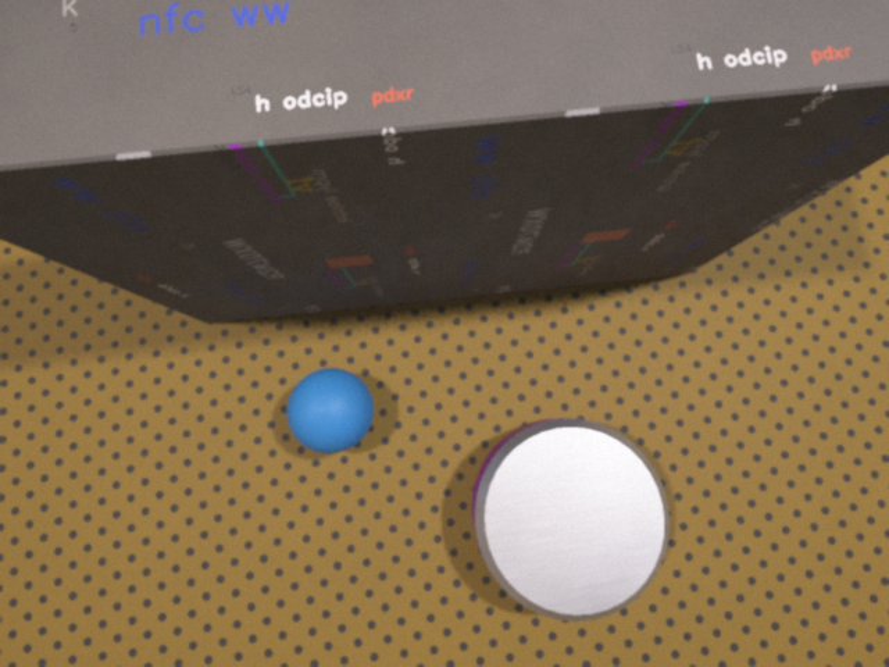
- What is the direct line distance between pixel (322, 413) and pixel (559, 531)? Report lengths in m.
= 0.11
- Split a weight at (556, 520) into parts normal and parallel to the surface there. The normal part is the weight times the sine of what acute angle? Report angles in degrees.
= 90
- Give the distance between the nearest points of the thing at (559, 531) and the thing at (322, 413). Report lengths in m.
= 0.06
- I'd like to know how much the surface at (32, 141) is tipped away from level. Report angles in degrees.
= 0
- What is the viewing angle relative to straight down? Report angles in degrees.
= 9
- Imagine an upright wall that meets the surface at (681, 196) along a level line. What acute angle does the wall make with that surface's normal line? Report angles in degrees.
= 90
